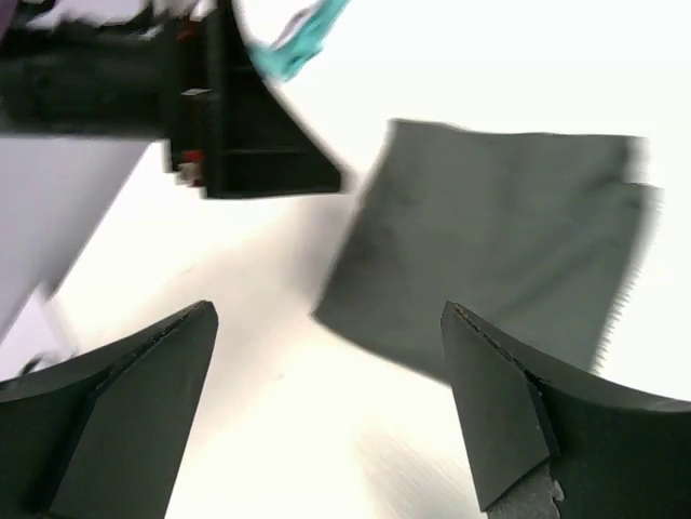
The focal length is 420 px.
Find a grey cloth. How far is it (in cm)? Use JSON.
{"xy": [514, 226], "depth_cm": 33.3}
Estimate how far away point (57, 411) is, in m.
0.069
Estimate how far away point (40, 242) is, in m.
0.673
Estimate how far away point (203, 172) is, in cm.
21.6
